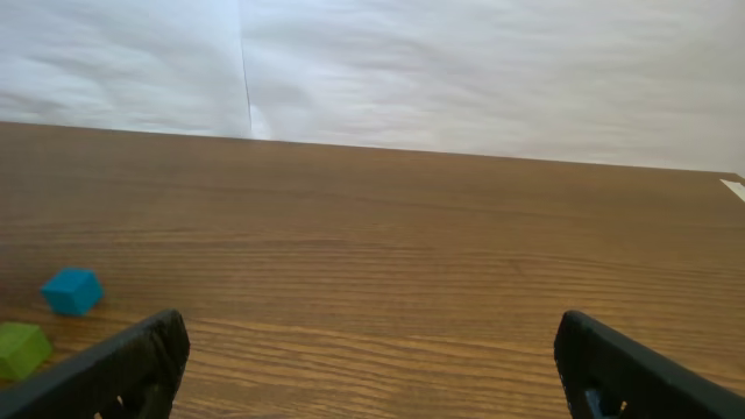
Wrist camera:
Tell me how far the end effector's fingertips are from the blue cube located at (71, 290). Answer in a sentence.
The gap between the jaw tips and the blue cube located at (71, 290) is about 0.316 meters.
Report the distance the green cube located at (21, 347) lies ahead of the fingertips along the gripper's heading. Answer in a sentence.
Looking down the gripper's axis, the fingertips are behind the green cube located at (21, 347) by 0.104 meters.
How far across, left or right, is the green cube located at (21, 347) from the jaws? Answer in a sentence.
For the fingers to line up with the green cube located at (21, 347), the hand should shift 0.237 meters left.
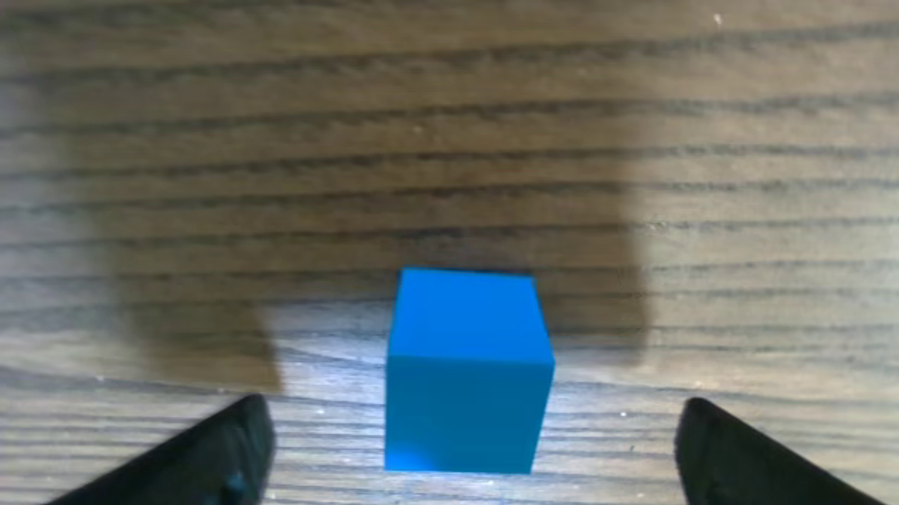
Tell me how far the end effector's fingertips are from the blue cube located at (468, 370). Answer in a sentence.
The gap between the jaw tips and the blue cube located at (468, 370) is about 0.027 meters.
